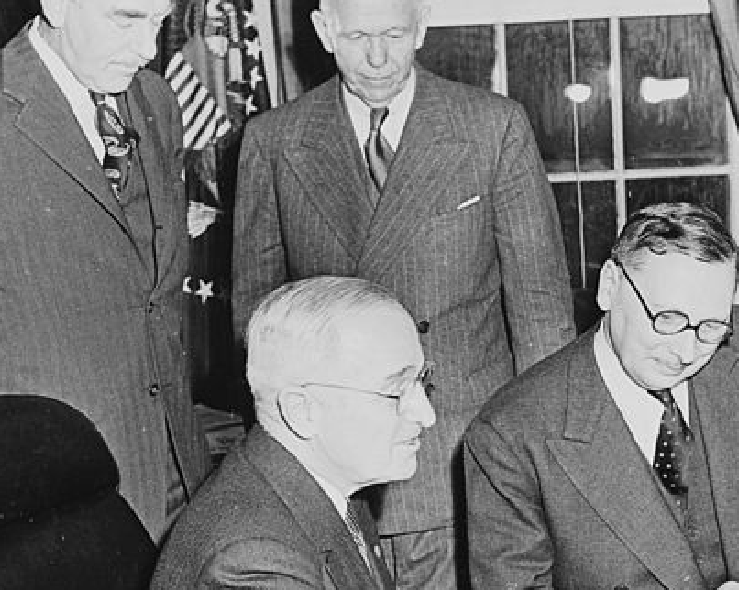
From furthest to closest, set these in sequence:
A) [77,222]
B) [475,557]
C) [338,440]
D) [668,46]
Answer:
[668,46], [77,222], [475,557], [338,440]

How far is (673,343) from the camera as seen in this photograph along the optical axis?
2330 millimetres

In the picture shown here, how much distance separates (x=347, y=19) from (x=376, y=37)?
68 mm

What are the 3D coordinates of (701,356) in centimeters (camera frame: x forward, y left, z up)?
(233, -51, -10)

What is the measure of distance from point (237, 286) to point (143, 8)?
743 millimetres

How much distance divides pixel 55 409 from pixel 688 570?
996 millimetres

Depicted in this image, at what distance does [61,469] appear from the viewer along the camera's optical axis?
206cm

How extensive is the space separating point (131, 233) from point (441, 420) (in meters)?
0.76

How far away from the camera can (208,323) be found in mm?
4668

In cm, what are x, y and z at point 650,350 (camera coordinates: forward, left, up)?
(235, -44, -9)

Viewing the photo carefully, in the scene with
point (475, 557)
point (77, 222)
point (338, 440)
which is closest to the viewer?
point (338, 440)

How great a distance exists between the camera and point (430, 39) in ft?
15.4

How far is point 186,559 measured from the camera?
1827 millimetres

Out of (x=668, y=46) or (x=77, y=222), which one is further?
(x=668, y=46)

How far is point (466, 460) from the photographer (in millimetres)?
2425

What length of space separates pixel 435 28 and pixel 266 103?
0.57m

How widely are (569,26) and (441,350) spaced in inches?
70.7

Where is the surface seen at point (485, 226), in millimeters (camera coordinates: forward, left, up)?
(3164, -242, 144)

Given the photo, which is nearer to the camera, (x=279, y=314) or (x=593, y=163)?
(x=279, y=314)

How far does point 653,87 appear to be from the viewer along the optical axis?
183 inches

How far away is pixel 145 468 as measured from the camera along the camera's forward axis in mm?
2925

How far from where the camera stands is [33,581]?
1.95m

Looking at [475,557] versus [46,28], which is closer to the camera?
[475,557]
